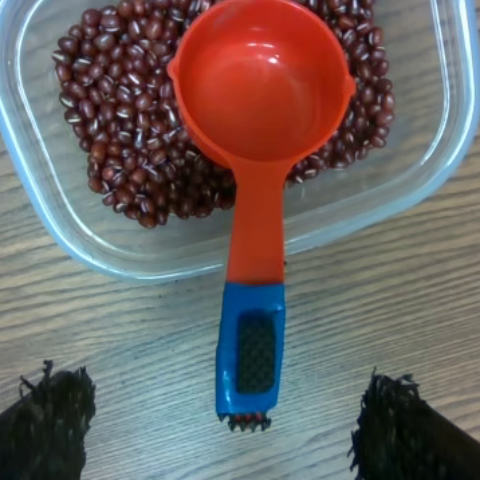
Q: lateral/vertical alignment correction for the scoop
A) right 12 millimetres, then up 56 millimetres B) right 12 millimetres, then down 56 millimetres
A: A
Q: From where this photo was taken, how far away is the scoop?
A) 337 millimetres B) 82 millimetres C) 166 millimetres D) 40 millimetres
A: C
